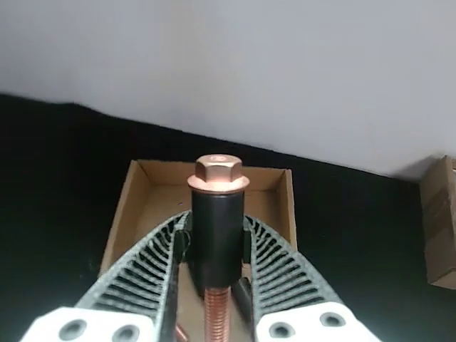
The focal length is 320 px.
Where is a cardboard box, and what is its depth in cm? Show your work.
Position in the image: (437, 185)
Opposite edges: (437, 161), (437, 285)
Size in pixels = 285 - 161 = 124 px
Real size ≈ 11.8 cm
Depth = focal length × real size / size in pixels = 320 × 11.8 / 124 = 30.5 cm
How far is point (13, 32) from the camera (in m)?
0.33
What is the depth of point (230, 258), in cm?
12.6
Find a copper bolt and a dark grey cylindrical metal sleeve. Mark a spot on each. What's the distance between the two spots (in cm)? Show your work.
Copper bolt: pixel (216, 297), depth ≈ 13.0 cm
Dark grey cylindrical metal sleeve: pixel (217, 214), depth ≈ 11.9 cm
Offset across the image ≈ 3.5 cm
Depth offset = 13.0 - 11.9 = 1.1 cm
Total distance = √(offset across the image² + depth offset²) = √(3.5² + 1.1²) = 3.7 cm
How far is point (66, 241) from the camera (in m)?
0.33
